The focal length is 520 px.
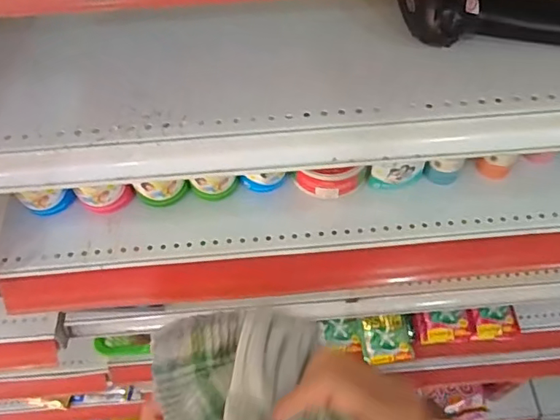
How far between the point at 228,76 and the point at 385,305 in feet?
1.342

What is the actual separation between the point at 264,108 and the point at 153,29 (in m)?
0.125

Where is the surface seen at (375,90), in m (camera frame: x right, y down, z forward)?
(0.070, -0.087, 0.377)

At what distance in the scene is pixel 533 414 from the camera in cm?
127.5

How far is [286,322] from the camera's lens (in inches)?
11.26

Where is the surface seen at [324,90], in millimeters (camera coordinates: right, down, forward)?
(32, -88, 381)

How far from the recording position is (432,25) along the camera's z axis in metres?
0.368

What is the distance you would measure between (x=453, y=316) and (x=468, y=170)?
1.106 feet

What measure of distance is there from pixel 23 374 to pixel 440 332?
0.667 m

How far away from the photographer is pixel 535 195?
511 mm

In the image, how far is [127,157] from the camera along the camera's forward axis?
368 mm

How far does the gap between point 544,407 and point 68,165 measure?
1.324 m

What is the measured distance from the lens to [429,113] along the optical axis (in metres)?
0.365

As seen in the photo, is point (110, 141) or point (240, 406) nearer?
point (240, 406)

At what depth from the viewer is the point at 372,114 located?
36.7 cm

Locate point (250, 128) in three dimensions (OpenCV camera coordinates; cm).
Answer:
(-2.1, -5.7, 36.6)

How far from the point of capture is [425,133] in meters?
0.367

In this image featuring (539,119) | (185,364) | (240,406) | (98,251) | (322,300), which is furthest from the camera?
(322,300)

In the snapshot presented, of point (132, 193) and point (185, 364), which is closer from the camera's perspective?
point (185, 364)

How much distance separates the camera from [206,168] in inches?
14.90

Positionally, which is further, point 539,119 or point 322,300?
point 322,300

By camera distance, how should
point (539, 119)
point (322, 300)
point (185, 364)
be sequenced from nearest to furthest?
point (185, 364) < point (539, 119) < point (322, 300)

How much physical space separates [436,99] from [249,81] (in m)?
0.137
